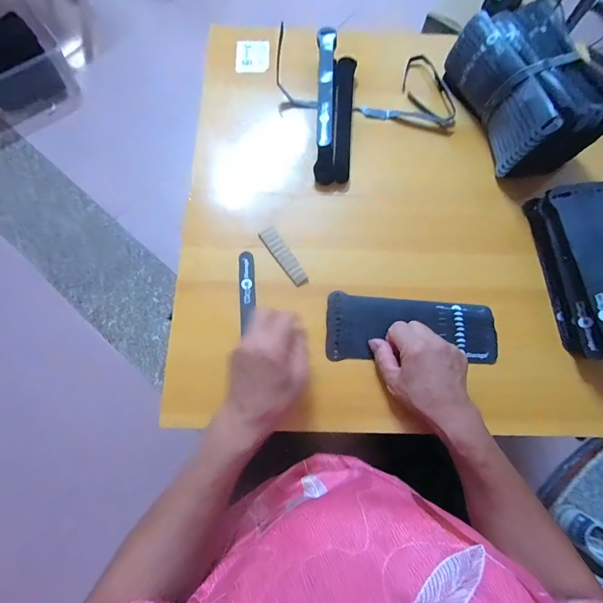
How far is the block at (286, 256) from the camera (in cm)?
42.8
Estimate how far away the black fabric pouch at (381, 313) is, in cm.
40.2
